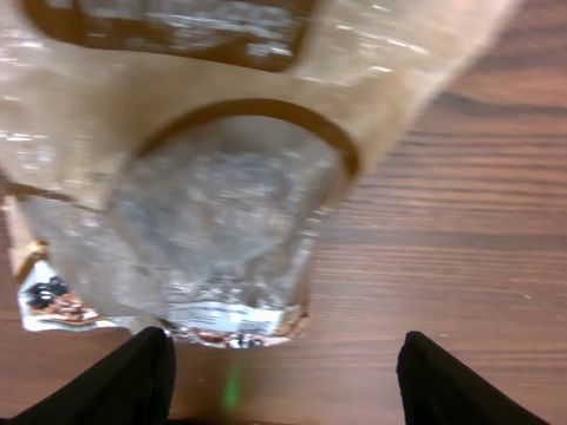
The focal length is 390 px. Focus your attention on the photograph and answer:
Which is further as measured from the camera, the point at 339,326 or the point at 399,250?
the point at 339,326

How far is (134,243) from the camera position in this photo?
0.137 meters

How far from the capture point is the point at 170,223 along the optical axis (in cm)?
12.9

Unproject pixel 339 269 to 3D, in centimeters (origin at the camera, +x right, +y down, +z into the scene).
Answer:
(2.8, 2.9, 19.2)

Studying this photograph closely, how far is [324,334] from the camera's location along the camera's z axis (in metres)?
0.240

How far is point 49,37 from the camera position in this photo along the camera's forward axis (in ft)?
0.306

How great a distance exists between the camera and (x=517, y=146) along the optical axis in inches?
5.23

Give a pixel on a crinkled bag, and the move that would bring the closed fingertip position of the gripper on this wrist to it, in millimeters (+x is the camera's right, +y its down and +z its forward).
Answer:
(200, 177), offset (-24, -45, 22)

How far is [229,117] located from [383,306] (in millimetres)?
148

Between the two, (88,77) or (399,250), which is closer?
(88,77)

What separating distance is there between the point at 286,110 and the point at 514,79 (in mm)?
73

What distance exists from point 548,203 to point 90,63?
16.5cm

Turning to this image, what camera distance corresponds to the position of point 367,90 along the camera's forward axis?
0.353 ft

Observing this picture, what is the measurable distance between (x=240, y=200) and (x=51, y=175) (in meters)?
0.057

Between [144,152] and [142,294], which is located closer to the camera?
[144,152]

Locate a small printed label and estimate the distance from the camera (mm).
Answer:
[53, 300], 185 mm

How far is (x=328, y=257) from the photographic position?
7.36 inches

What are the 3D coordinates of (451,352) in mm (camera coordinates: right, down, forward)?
(105, 87, 238)

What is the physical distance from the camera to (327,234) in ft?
0.575
